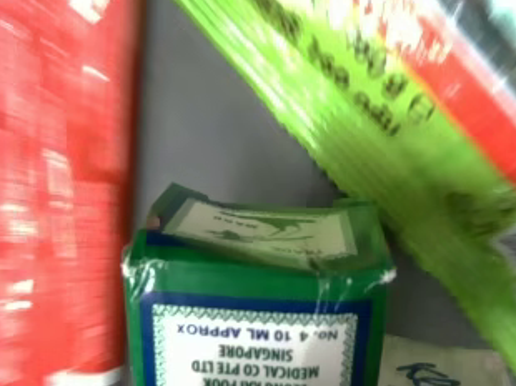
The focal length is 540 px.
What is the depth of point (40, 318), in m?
0.112
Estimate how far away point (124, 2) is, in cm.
9.8
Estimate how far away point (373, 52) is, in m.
0.090
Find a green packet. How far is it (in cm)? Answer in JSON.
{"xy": [257, 280], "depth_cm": 5.6}
